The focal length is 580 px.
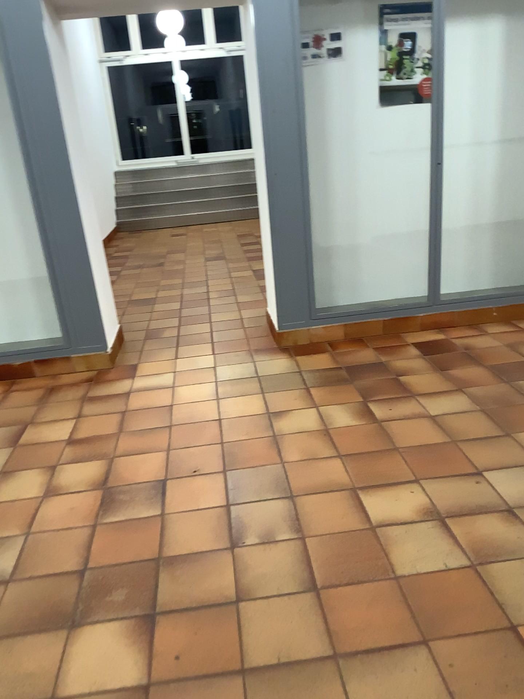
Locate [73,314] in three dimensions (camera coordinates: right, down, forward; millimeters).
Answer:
(-1196, -178, 3699)

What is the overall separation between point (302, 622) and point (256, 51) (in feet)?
9.68

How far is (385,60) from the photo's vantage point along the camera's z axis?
375 centimetres

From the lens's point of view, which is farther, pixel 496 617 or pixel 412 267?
pixel 412 267

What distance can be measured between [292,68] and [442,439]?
7.77 ft

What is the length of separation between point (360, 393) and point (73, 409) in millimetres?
1567

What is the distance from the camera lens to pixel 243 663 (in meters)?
1.56

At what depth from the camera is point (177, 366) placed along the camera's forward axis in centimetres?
368

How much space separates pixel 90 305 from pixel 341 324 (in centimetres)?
169

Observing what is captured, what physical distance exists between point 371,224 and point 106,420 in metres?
2.28

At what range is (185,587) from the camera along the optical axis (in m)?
1.85

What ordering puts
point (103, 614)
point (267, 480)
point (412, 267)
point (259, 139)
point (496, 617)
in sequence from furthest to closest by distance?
point (412, 267), point (259, 139), point (267, 480), point (103, 614), point (496, 617)

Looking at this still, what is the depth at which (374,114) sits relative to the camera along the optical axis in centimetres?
386

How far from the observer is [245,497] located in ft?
7.51

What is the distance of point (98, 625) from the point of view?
68.3 inches

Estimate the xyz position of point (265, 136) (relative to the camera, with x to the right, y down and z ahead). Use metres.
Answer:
(0.02, -1.22, 3.43)

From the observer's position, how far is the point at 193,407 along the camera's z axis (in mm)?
3098

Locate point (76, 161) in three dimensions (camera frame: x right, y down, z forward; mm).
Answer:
(-1140, -1117, 3578)

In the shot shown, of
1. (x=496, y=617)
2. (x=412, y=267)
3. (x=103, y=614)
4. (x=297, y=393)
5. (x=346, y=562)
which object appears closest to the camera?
(x=496, y=617)

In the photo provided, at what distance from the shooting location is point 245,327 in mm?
4258

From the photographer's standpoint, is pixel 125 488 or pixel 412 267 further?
pixel 412 267

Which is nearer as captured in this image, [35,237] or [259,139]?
[259,139]

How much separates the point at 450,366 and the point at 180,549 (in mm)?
1959
